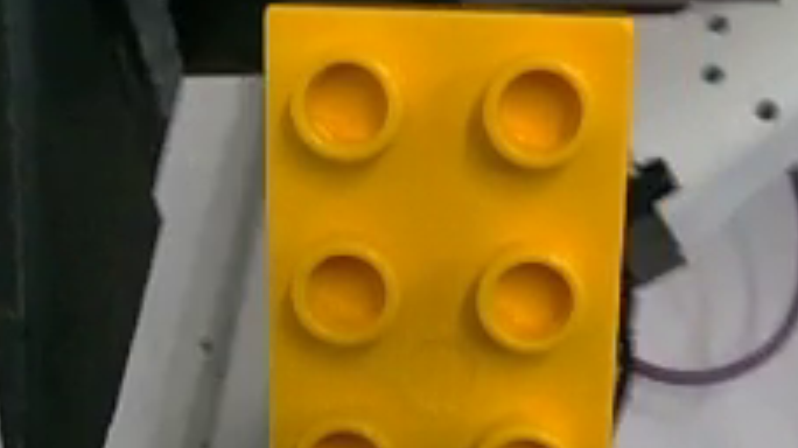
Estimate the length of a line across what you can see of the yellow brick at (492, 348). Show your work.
True size ~ 3.2 cm
Edge pixels: (271, 339), (614, 353)
Size in pixels = sqrt((614 - 271)**2 + (353 - 339)**2) = 343 px
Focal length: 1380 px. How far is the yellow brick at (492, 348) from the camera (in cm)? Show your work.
Distance from the camera = focal length * true size / size in pixels = 1380 * 3.2 / 343 = 12.9 cm
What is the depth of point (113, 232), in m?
0.162
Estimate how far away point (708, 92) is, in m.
0.456
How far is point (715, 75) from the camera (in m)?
0.461
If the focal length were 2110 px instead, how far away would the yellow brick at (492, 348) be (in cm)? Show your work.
Distance from the camera = focal length * true size / size in pixels = 2110 * 3.2 / 343 = 19.7 cm
